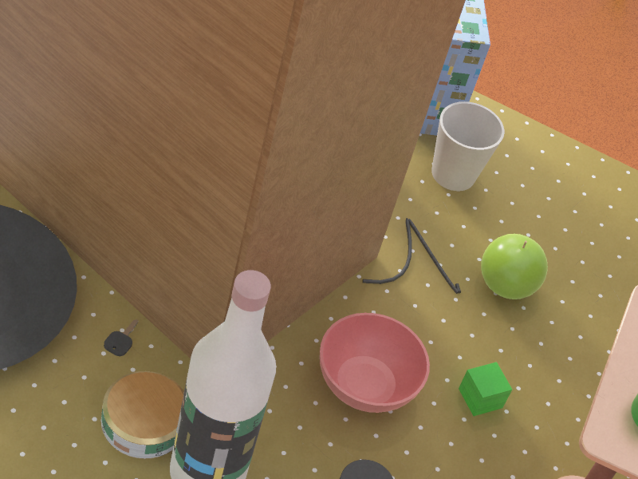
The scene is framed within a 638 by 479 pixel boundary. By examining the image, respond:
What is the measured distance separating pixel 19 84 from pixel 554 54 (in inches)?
71.13

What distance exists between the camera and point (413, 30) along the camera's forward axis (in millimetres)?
1216

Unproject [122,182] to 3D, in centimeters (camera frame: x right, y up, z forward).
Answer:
(-19.3, 5.6, 133.3)

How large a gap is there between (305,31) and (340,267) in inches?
18.28

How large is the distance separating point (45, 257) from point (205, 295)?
8.64 inches

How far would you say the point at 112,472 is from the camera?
131.7 centimetres

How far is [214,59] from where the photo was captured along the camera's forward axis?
1128 mm

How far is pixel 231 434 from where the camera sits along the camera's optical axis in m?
1.22

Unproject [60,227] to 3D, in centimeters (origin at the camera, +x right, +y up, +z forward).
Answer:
(-28.1, 1.3, 147.2)

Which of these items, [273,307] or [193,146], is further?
[273,307]

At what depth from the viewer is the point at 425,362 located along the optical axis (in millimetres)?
1416

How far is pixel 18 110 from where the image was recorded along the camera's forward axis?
140.5cm

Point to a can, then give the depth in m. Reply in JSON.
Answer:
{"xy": [142, 414], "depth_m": 1.323}

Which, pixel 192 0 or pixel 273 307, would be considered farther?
pixel 273 307

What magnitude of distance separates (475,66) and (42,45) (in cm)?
54.5

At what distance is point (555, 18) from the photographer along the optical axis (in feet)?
10.00

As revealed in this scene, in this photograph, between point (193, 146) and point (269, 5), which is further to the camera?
point (193, 146)

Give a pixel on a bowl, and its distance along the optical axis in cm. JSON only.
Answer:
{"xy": [373, 362], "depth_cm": 145.3}

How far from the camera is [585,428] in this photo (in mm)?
1163
